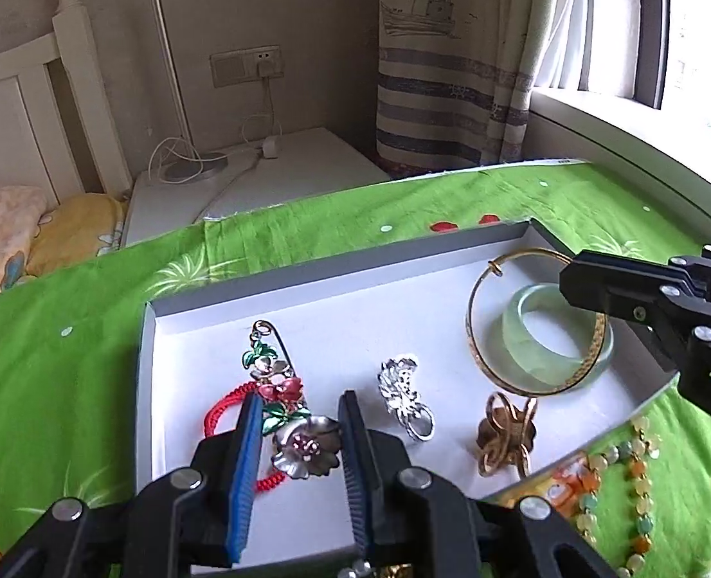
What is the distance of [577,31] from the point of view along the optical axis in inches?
21.33

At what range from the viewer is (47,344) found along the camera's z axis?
0.773ft

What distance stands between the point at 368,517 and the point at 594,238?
1.198 feet

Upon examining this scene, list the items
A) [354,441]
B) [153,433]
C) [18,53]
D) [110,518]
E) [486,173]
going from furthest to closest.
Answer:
[18,53] → [486,173] → [153,433] → [354,441] → [110,518]

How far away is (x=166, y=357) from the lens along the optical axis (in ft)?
0.729

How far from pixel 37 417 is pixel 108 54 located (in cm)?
88.7

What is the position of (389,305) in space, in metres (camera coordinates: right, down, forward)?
(0.023, 0.011, 0.265)

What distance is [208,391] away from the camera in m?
0.210

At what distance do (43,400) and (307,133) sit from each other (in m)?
0.926

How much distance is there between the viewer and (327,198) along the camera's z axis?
1.250 feet

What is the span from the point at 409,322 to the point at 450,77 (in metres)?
0.650

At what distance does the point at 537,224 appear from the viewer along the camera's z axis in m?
0.292

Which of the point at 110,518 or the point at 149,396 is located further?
the point at 149,396

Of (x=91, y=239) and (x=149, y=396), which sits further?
(x=91, y=239)

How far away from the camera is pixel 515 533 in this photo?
67 millimetres

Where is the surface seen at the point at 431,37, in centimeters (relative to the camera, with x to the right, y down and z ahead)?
(16.3, -49.0, 65.7)

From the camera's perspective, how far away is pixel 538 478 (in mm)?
152

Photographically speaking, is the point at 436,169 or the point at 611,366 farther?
the point at 436,169

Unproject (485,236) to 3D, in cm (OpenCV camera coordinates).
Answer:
(10.1, -4.0, 29.4)

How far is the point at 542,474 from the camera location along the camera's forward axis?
0.146 m

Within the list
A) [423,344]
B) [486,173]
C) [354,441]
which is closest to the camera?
[354,441]

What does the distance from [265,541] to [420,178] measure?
374 mm

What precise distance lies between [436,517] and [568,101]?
0.671 metres
